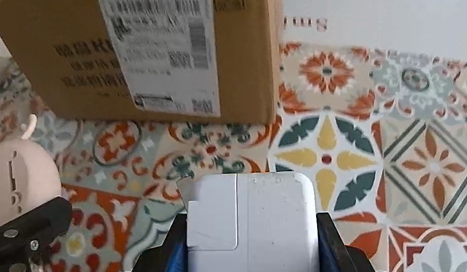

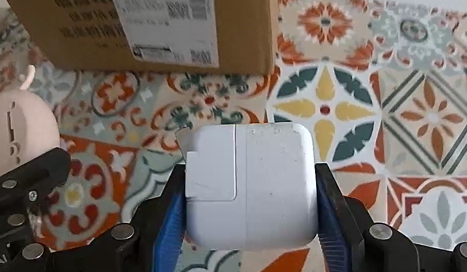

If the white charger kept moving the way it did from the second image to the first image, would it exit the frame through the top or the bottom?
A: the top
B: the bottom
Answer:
B
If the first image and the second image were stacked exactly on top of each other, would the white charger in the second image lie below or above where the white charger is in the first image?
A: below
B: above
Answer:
B
